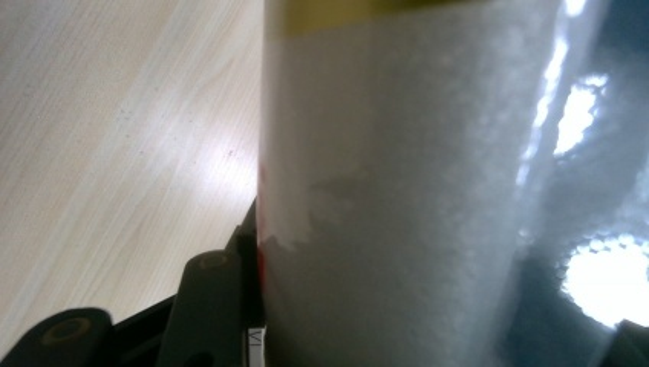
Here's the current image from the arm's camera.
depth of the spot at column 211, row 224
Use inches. 12.8 in
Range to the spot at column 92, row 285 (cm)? 20.8 cm
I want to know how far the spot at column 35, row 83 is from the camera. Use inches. 5.4 in
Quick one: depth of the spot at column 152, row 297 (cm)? 27.3 cm
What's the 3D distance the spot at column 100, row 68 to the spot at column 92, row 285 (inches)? 5.3 in
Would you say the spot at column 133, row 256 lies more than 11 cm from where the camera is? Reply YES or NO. YES
